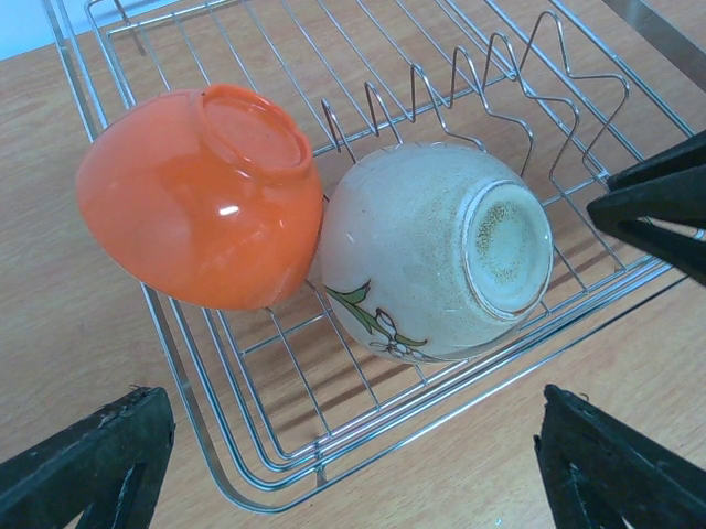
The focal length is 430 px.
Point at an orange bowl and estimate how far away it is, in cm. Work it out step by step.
Pixel: (200, 192)
Endpoints: (87, 152), (319, 229)
Apparent size = sqrt((319 - 87)^2 + (229 - 152)^2) = 244 px
Physical size: about 10.6 cm
Depth = focal length * physical size / apparent size = 430 * 10.6 / 244 = 18.7 cm
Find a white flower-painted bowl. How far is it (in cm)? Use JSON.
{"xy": [437, 248], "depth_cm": 17.1}
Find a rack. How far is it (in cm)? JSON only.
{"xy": [359, 407], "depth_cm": 26.2}
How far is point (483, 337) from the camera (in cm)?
18.5
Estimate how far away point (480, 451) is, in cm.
25.2
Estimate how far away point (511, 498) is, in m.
0.242
